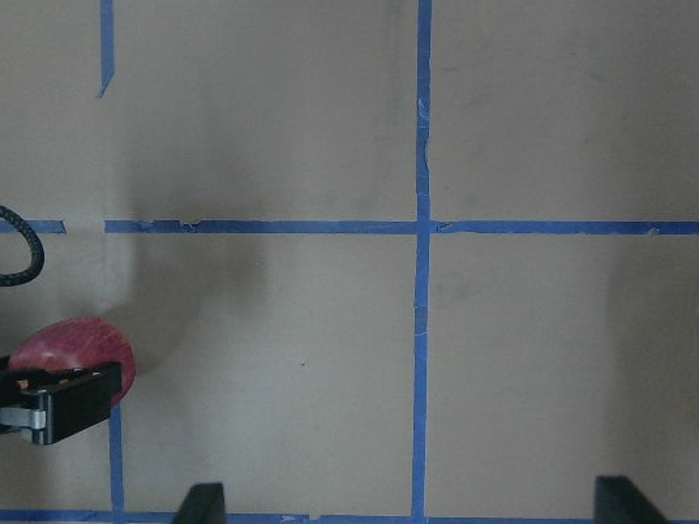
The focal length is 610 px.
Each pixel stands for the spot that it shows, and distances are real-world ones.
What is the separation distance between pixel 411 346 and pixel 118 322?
0.235 meters

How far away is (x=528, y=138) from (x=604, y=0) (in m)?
0.115

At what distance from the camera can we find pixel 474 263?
471 mm

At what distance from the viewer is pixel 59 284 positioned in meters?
0.487

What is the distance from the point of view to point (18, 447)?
0.497m

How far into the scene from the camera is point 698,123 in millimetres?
456

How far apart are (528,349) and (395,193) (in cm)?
16.2

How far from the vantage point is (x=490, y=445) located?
48.2 cm

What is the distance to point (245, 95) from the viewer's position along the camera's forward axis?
46.8 centimetres

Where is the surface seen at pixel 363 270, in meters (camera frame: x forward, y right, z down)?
(0.475, 0.011, 0.007)

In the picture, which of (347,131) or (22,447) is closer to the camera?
(347,131)

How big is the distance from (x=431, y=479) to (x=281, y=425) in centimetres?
12.9

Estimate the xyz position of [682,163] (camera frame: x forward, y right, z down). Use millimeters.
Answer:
(459, 254, -75)

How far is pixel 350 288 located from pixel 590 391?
0.208 meters

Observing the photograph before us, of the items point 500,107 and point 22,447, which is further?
point 22,447

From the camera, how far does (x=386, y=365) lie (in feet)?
1.576

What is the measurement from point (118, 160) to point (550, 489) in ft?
1.420

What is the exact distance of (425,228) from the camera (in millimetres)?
471

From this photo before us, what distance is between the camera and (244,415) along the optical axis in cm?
48.8

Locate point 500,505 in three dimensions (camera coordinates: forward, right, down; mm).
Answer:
(486, 123, 198)

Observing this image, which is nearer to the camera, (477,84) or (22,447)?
(477,84)
